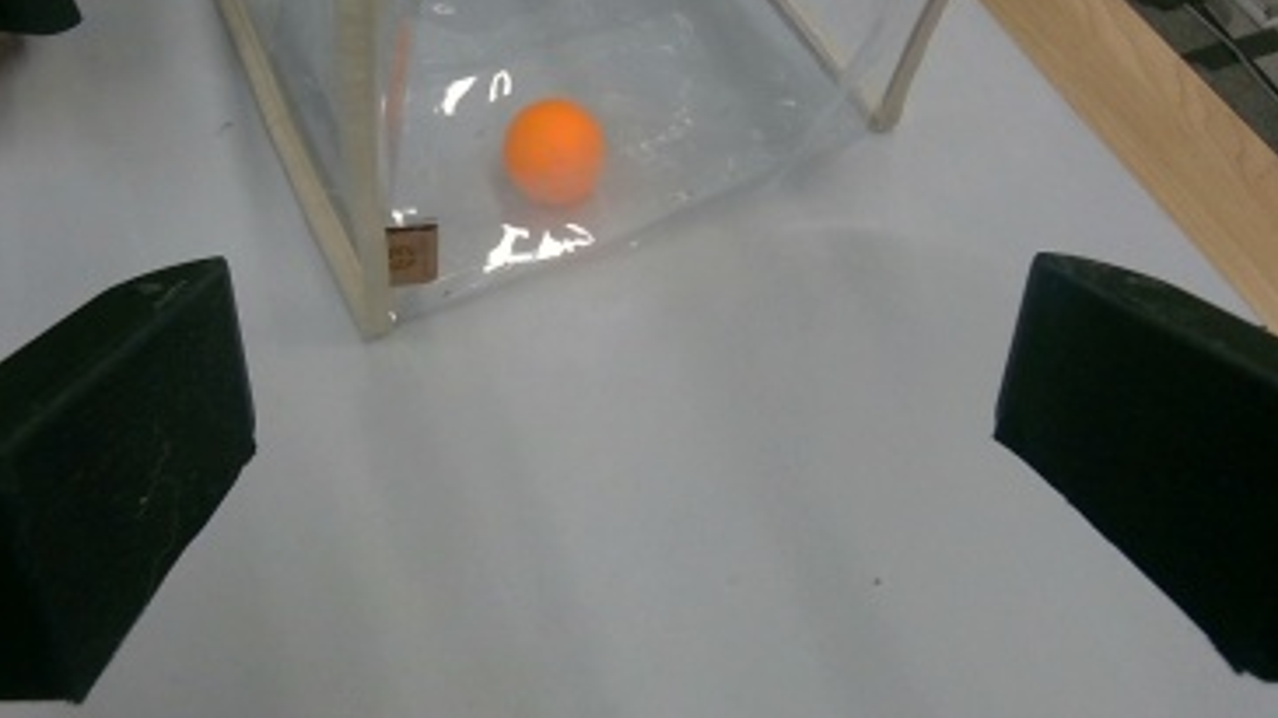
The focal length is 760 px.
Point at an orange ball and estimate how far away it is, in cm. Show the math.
Position in the image: (551, 138)
Endpoints: (554, 99), (554, 204)
Size in pixels = 204 - 99 = 105 px
Physical size ≈ 4.2 cm
Depth = focal length * physical size / size in pixels = 760 * 4.2 / 105 = 30.4 cm
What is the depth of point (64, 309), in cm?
28.9
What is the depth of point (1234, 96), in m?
1.193
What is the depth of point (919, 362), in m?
0.294
